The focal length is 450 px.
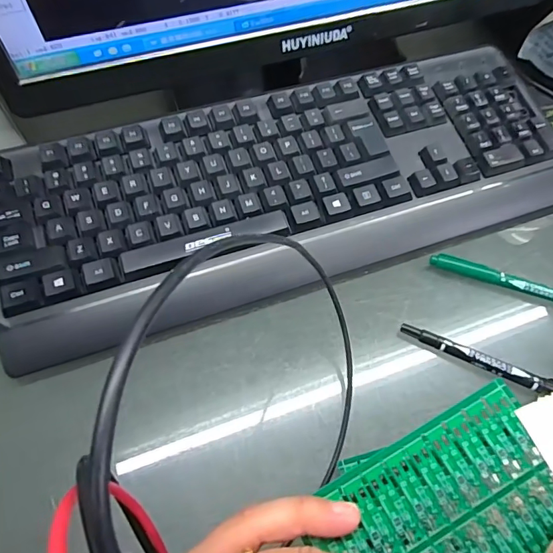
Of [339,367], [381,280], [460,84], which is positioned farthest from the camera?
[460,84]

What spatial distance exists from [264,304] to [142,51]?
191 millimetres

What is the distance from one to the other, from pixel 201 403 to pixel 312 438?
0.234ft

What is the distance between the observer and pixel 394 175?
13.23 inches

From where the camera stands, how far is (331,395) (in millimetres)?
283

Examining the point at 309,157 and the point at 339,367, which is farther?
the point at 309,157

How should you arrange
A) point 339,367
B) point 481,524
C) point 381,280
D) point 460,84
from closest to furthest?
point 481,524 → point 339,367 → point 381,280 → point 460,84

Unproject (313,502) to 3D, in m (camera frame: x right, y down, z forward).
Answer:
(0.014, 0.084, 0.168)

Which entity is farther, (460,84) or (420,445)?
(460,84)

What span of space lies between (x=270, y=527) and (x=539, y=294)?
253mm

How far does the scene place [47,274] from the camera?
290mm

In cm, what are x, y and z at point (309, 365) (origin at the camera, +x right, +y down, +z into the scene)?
(2.2, 5.8, 29.6)

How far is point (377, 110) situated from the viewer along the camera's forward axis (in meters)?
0.356

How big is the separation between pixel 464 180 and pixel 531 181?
6.1 centimetres

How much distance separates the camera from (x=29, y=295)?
0.938 ft

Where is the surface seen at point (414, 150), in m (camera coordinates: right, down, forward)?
(0.108, -0.098, 0.346)

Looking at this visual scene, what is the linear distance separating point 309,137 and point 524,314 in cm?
20.3

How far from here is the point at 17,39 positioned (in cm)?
28.4

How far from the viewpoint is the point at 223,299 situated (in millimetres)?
315

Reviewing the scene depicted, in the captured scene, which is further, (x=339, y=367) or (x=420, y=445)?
(x=339, y=367)

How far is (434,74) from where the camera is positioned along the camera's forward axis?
1.236 ft

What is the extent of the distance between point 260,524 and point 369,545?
0.042 metres

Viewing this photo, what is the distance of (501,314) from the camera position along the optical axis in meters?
0.315
